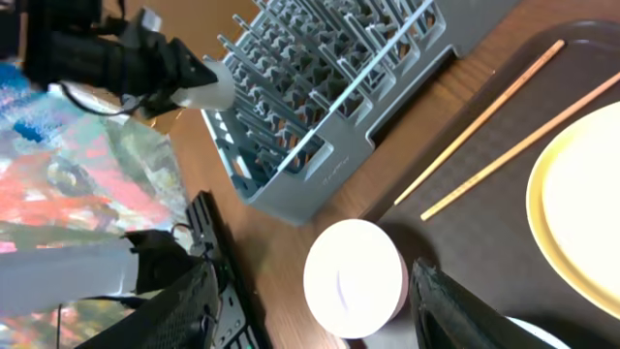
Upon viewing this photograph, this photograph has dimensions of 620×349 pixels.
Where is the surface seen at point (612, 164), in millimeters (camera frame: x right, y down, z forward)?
(256, -7, 261)

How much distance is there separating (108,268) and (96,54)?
0.241m

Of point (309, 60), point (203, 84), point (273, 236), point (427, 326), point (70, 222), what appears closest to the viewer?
point (427, 326)

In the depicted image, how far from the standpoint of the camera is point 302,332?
39.8 cm

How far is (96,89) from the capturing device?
34.9 centimetres

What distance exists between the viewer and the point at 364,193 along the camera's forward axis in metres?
0.411

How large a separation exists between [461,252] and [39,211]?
1103 millimetres

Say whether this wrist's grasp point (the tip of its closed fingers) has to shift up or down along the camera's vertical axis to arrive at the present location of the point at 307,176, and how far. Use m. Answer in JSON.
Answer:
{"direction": "up", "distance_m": 0.030}

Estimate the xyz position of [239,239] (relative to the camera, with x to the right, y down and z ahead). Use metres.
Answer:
(-0.115, 0.114, 0.537)

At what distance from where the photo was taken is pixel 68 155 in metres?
0.855

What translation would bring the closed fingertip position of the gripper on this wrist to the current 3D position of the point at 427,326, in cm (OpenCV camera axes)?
(3.1, 0.4, -1.6)

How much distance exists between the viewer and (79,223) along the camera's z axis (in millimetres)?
976

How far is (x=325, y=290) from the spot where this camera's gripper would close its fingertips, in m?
0.297

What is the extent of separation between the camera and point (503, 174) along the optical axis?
1.031ft

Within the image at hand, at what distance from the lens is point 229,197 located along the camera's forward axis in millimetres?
600

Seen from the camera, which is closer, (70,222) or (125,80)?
(125,80)

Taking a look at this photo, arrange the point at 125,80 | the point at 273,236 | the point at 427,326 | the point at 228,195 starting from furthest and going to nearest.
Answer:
the point at 228,195, the point at 273,236, the point at 125,80, the point at 427,326

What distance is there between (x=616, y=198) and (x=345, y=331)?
0.865ft

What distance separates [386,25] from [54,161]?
2.987ft

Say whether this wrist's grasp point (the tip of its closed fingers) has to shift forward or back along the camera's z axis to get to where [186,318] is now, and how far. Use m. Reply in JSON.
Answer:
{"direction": "back", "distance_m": 0.020}

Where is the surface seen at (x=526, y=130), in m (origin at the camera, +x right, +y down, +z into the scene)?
(0.222, -0.043, 0.315)

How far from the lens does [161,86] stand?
0.384 metres

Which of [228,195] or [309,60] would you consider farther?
[228,195]

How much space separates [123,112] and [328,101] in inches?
11.23

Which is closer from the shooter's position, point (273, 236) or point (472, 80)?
point (472, 80)

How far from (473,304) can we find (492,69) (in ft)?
1.235

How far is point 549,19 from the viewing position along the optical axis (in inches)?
13.48
